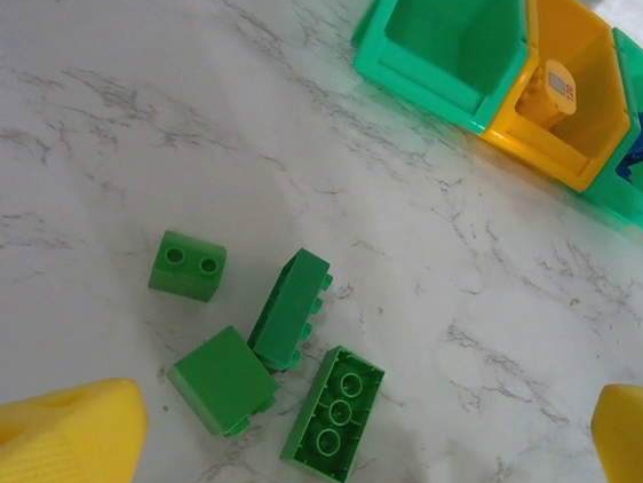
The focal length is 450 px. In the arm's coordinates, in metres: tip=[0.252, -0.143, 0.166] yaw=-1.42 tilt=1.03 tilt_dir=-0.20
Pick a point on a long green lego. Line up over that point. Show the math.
Long green lego: at (293, 301)
Spot straight below the gripper: (223, 434)
Error right in the image ≈ 0.025 m
Error up in the image ≈ 0.066 m
Image right, in the arm's axes = (cos(yaw), sin(yaw)) = (cos(-1.42), sin(-1.42)) = (0.150, -0.989)
Image up, in the arm's axes = (-sin(yaw), cos(yaw)) = (0.989, 0.150)
Move = error right · image right + error up · image up = 0.025 · (0.150, -0.989) + 0.066 · (0.989, 0.150) = (0.069, -0.015) m
Goal = tip + move = (0.252, -0.143) + (0.069, -0.015) = (0.321, -0.158) m
Length of the move = √(0.069² + (-0.015)²) = 0.071 m
Lined up already (within 0.02 m)? 0.071 ≥ 0.02, so no
